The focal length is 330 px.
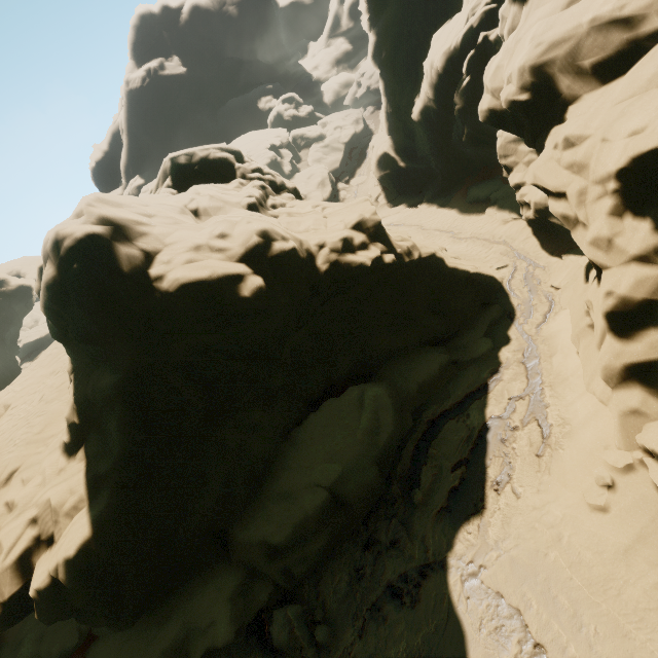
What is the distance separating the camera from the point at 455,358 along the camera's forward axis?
13562 mm

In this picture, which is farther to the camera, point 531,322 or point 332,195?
point 332,195

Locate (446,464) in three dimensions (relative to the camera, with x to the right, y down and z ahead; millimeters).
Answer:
(3816, 4382, 10664)

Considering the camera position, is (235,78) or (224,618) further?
(235,78)

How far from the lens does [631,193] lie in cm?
770

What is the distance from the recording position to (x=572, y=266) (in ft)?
49.1

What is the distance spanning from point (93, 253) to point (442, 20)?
3161 cm

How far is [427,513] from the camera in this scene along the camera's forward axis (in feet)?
32.2

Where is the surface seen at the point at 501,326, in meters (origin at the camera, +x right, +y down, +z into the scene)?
(7.69, -0.11, 14.70)

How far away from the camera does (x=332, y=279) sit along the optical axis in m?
11.0

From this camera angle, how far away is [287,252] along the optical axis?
9.41 metres

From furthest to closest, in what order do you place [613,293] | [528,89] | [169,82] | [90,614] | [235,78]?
[235,78]
[169,82]
[528,89]
[90,614]
[613,293]

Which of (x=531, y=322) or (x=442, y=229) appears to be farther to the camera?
(x=442, y=229)

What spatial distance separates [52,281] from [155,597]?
9357 mm

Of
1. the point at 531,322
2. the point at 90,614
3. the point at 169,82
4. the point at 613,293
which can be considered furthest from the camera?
the point at 169,82

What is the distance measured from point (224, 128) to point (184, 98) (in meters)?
11.5

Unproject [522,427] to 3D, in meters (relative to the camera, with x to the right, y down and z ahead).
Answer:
(6.10, 3.09, 10.36)

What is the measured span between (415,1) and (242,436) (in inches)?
1369

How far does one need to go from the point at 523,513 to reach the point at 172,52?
94.3 meters

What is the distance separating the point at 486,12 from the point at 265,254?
21127 millimetres

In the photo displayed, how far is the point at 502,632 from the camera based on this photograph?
7.22 m

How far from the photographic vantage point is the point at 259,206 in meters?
12.8

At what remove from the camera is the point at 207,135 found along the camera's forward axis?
218 feet
